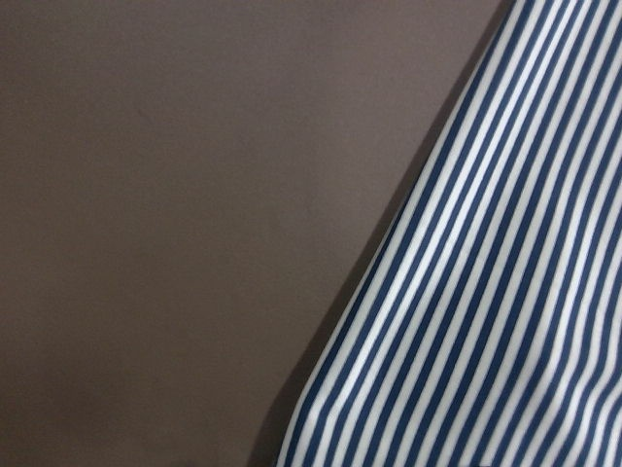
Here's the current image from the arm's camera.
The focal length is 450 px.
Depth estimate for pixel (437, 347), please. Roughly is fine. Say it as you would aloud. Fifteen centimetres
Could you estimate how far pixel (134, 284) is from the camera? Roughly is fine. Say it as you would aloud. Sixteen centimetres
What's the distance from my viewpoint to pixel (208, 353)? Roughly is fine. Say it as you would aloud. Sixteen centimetres
